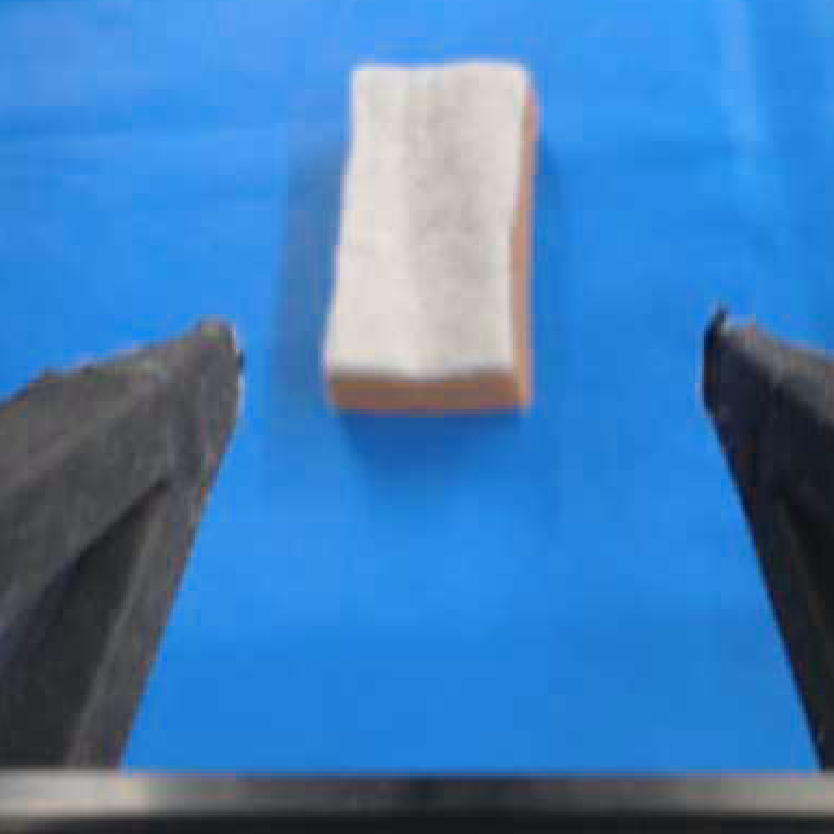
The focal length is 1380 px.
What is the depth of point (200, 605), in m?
0.384
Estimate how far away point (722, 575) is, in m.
0.375
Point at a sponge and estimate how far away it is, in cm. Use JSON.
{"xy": [427, 334], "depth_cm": 38.9}
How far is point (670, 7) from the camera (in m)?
0.473
